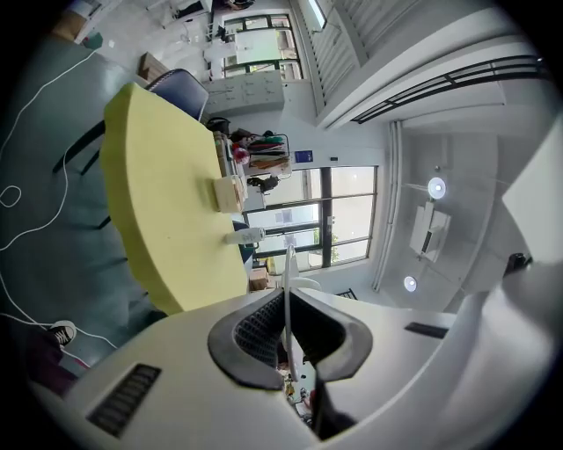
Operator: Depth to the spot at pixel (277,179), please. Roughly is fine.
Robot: 3.0 m
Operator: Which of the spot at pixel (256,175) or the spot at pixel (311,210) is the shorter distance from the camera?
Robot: The spot at pixel (256,175)
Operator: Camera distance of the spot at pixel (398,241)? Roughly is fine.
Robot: 4.1 m
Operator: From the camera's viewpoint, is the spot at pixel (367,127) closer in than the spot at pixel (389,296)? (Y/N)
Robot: Y
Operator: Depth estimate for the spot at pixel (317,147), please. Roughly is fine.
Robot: 3.1 m
